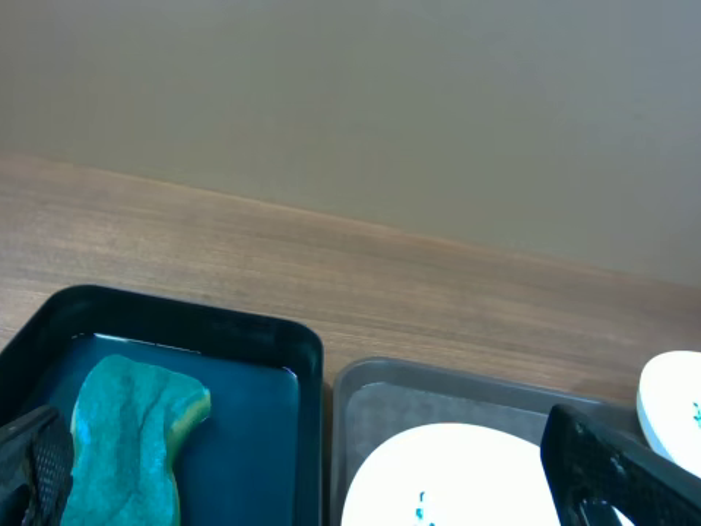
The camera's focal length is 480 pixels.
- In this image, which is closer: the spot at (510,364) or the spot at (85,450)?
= spot at (85,450)
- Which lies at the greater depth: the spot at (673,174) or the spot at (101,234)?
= spot at (673,174)
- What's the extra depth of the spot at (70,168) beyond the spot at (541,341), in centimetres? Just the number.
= 7.4
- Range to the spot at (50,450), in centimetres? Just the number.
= 8.1
